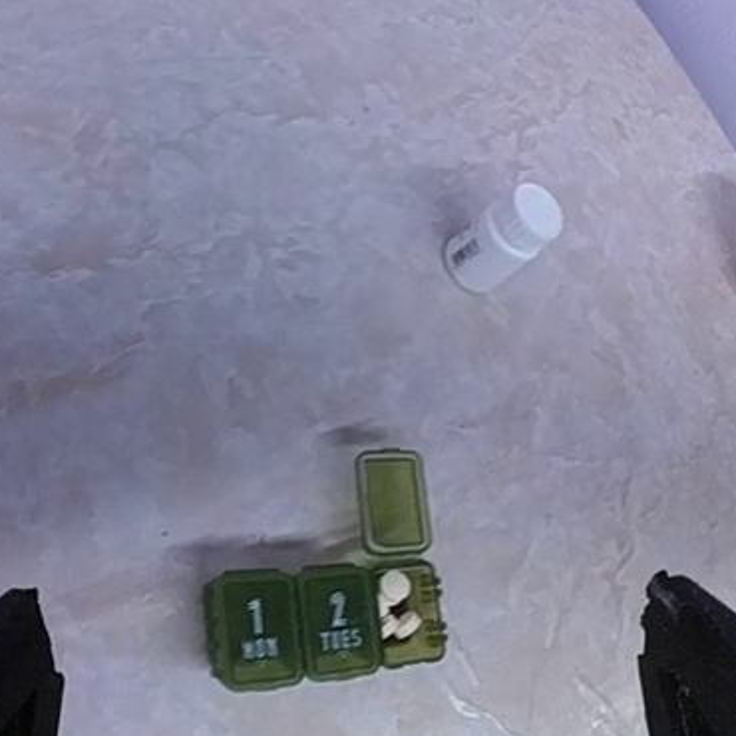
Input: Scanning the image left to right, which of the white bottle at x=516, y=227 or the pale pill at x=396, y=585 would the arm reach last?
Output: The white bottle
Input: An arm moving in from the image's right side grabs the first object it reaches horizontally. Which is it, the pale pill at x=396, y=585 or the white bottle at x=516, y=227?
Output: The white bottle
